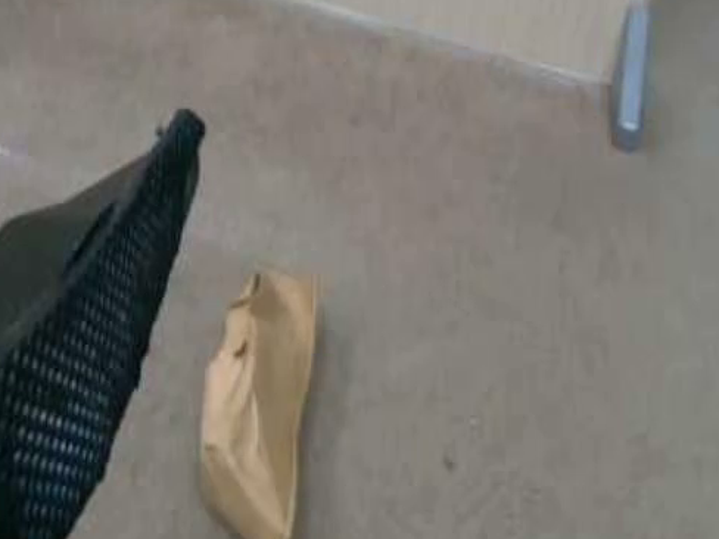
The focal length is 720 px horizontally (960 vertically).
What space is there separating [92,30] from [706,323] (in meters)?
0.809

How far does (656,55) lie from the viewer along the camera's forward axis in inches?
46.49

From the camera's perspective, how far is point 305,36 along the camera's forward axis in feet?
3.433

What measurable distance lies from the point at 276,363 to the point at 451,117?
0.456 m

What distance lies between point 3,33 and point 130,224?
96.1 cm

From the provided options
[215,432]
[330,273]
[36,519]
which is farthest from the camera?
[330,273]

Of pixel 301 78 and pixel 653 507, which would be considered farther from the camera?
pixel 301 78

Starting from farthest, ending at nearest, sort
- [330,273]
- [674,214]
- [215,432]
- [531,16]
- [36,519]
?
[531,16] > [674,214] > [330,273] > [215,432] > [36,519]

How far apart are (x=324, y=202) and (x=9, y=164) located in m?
0.321

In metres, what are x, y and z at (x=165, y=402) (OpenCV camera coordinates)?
(-0.153, 0.079, 0.617)

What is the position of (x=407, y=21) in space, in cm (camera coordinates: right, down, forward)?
(7.4, -28.4, 108.4)

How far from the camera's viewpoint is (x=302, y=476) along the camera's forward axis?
587 millimetres

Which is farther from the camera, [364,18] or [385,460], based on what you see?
[364,18]

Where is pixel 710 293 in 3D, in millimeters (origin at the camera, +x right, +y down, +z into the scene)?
(401, 23, 785)

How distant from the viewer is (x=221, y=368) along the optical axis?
589mm

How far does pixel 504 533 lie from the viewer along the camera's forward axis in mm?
569

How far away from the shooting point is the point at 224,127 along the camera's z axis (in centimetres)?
87.4

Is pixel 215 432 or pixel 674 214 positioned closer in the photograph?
pixel 215 432

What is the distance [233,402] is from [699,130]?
2.641 feet

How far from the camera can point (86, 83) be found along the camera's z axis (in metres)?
0.895

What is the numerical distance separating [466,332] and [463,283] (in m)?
0.056

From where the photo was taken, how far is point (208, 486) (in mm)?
546

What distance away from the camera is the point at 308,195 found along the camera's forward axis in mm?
815
